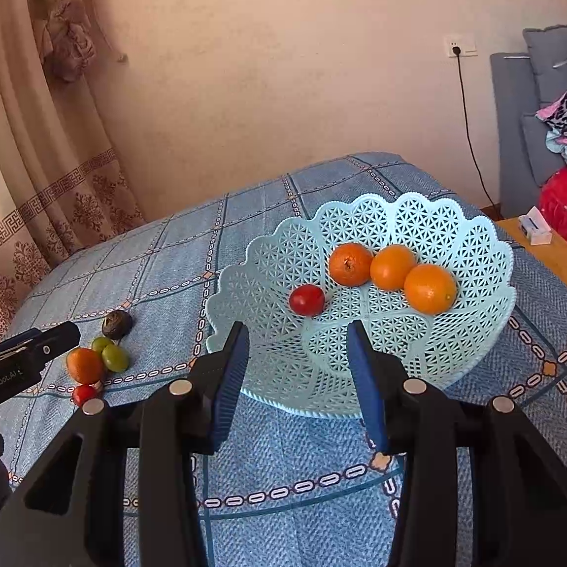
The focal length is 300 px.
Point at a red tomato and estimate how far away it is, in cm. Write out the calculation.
Location: (307, 301)
Opposite edges: (288, 300), (324, 300)
Size in the image = 324 − 288 = 36 px
Actual size ≈ 2.9 cm
Distance = focal length × actual size ÷ size in the image = 300 × 2.9 ÷ 36 = 24.2 cm
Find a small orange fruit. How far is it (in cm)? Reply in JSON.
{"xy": [430, 287], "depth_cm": 19.3}
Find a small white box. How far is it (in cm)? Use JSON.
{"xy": [534, 225], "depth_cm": 80.3}
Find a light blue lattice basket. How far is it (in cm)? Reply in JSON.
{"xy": [299, 372], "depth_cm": 19.8}
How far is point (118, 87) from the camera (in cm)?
92.2
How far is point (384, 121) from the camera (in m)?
1.133
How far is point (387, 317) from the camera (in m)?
0.219
